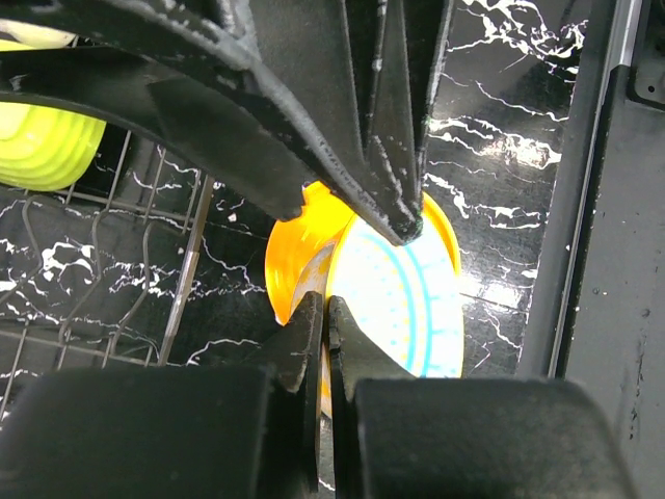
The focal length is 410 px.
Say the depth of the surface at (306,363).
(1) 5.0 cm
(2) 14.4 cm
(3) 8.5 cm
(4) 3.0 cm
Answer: 3
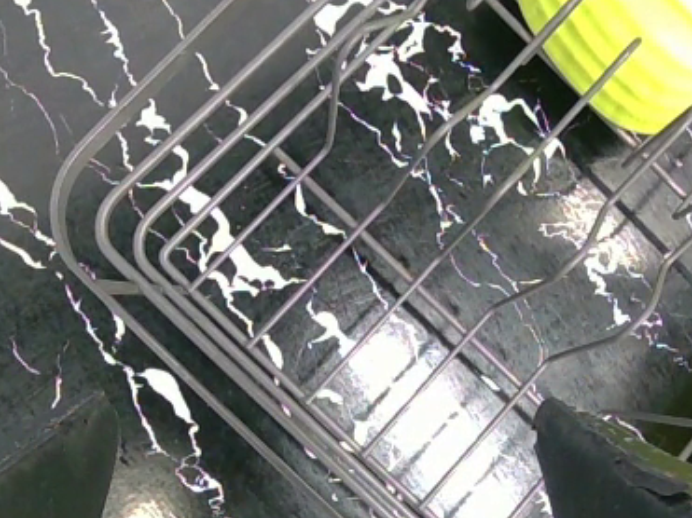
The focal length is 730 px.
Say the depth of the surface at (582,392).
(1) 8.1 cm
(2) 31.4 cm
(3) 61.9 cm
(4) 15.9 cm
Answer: 2
